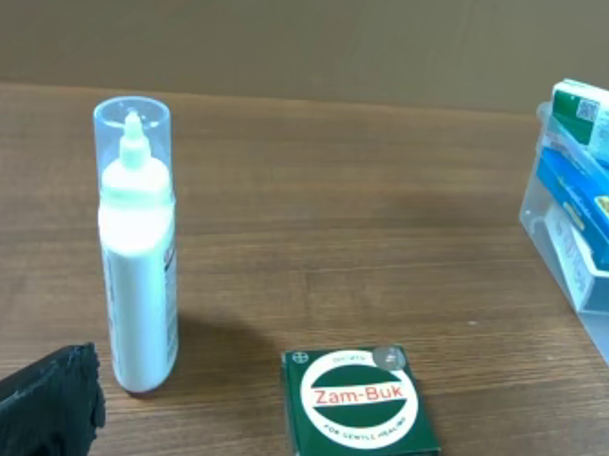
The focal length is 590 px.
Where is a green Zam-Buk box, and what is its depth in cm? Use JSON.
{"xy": [364, 446], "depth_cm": 25.6}
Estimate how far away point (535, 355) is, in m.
0.358
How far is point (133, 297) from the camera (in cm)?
25.2
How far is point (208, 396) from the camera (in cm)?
29.3
